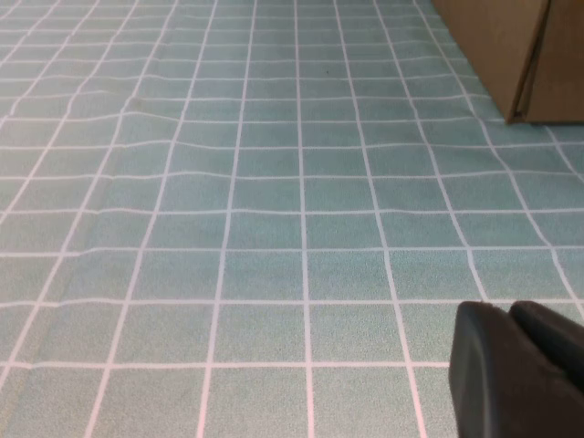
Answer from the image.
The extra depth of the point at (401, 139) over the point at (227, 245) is 8.7 cm.
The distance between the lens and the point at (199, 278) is 29.2 cm.
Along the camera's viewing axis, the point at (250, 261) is 30.1 cm out.
